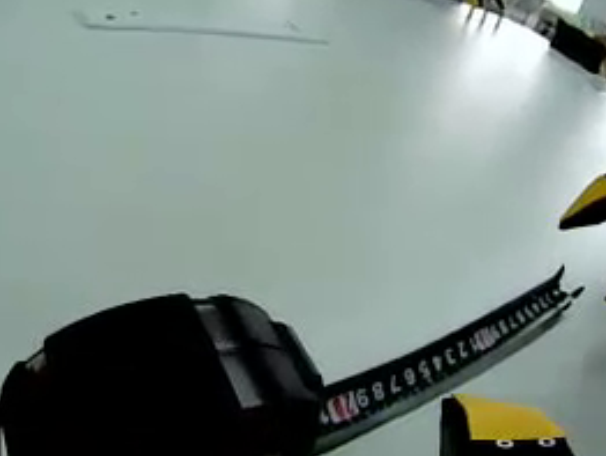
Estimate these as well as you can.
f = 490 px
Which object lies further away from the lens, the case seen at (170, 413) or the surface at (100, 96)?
the surface at (100, 96)
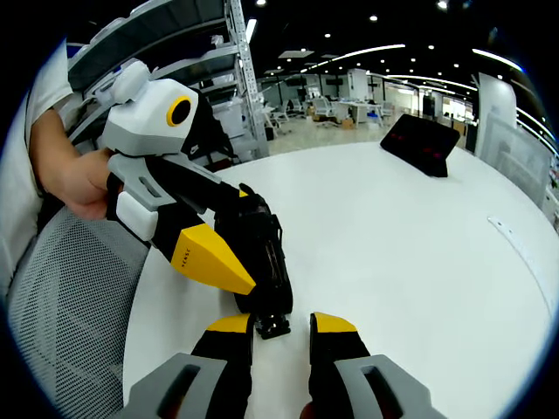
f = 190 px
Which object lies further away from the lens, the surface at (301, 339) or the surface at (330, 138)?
the surface at (330, 138)
